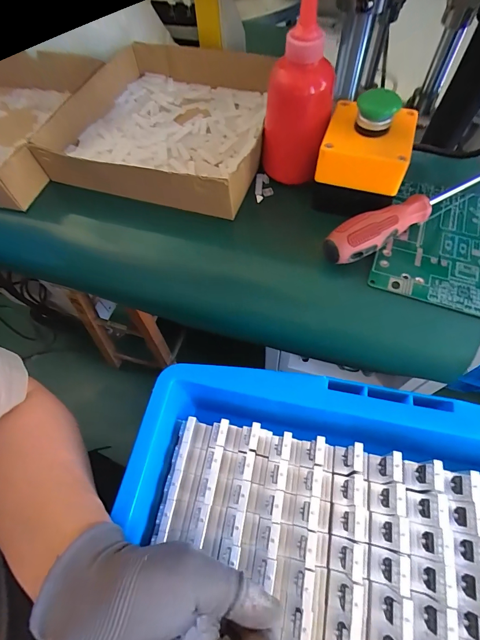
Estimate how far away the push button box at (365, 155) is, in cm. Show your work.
Edge pixels: (356, 101), (335, 214)
True span ≈ 10.1 cm
Span in pixels = √((356 - 335)² + (214 - 101)²) = 115 px
Focal length ≈ 330 px
Depth = focal length · true span / span in pixels = 330 · 10.1 / 115 = 29.0 cm
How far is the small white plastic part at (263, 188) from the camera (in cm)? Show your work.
Edge pixels: (257, 173), (262, 201)
True span ≈ 3.0 cm
Span in pixels = √((262 - 257)² + (201 - 173)²) = 28 px
Depth = focal length · true span / span in pixels = 330 · 3.0 / 28 = 35.4 cm
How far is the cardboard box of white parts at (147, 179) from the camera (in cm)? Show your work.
Edge pixels: (32, 135), (252, 179)
True span ≈ 25.7 cm
Span in pixels = √((252 - 32)² + (179 - 135)²) = 224 px
Depth = focal length · true span / span in pixels = 330 · 25.7 / 224 = 37.9 cm
